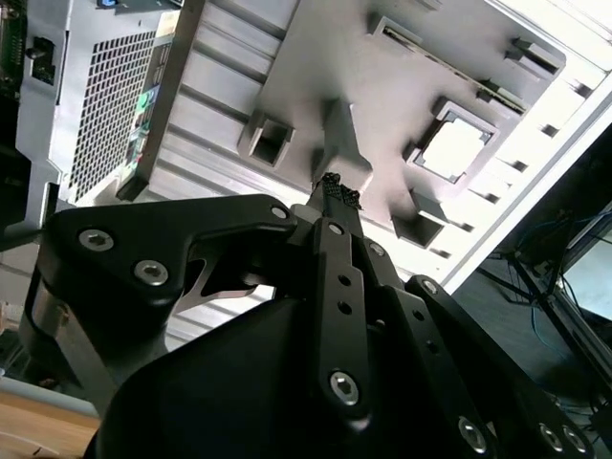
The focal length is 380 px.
Operator: For this image, determine the depth of the point at x=174, y=232.
1. 8.6 cm
2. 18.5 cm
Robot: 1
Operator: The point at x=550, y=407 or the point at x=509, y=351: which one is nearer the camera?
1. the point at x=550, y=407
2. the point at x=509, y=351
Robot: 1
Operator: In this picture, how far from the camera is the point at x=221, y=369?
1. 6.4 cm
2. 2.8 cm
3. 4.3 cm
4. 9.6 cm
Robot: 1
Operator: Which is more close to camera, the point at x=579, y=216 or the point at x=440, y=25?
1. the point at x=579, y=216
2. the point at x=440, y=25
Robot: 2
Operator: Find out if the point at x=512, y=325 is farther than 73 cm from the camera
1. No
2. Yes
Robot: 2
Operator: So how far is the point at x=579, y=216 from the point at x=174, y=232?
1. 343.1 cm
2. 539.9 cm
3. 138.6 cm
4. 218.0 cm
Robot: 3
